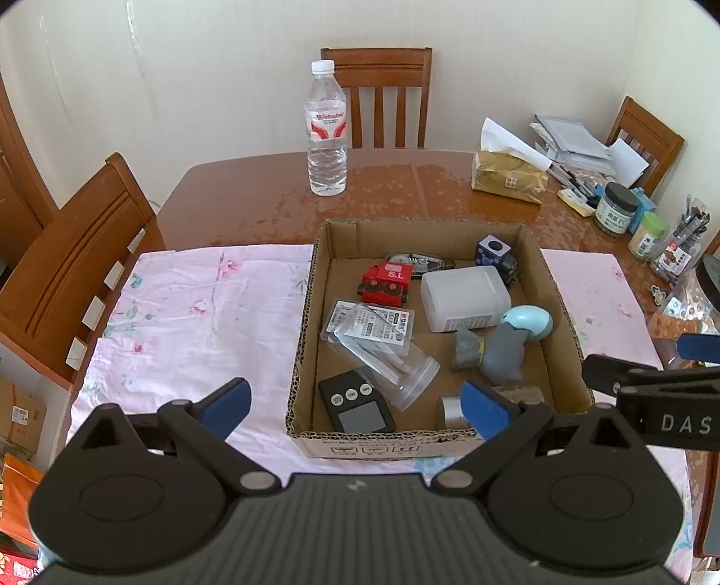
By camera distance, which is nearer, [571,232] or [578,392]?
[578,392]

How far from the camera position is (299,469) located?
0.899 ft

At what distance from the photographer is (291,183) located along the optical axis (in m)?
0.565

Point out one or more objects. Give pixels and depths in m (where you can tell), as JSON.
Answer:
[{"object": "black timer", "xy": [358, 407], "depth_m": 0.288}, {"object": "white plastic box", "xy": [464, 295], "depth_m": 0.324}, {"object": "cardboard box", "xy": [315, 270], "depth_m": 0.331}, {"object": "water bottle", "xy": [326, 135]}, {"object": "red toy car", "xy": [385, 281], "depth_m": 0.356}]

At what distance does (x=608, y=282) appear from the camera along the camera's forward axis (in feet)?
1.306

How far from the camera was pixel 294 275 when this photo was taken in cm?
41.8

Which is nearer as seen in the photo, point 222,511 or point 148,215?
point 222,511

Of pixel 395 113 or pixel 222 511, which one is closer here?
pixel 222 511

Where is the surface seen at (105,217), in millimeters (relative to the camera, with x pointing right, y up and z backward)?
(-440, 149, -453)

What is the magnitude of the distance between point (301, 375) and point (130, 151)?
154.6 cm

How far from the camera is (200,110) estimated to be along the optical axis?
42.52 inches

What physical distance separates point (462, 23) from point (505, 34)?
0.171 metres

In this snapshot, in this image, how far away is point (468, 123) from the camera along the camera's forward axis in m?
1.164

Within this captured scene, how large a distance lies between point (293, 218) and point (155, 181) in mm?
1268

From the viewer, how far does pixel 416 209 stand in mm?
505

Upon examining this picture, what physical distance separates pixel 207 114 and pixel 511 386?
4.548 ft

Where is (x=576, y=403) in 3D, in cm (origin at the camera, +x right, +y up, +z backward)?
(19.7, -9.1, -24.2)

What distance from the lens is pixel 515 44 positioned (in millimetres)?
870
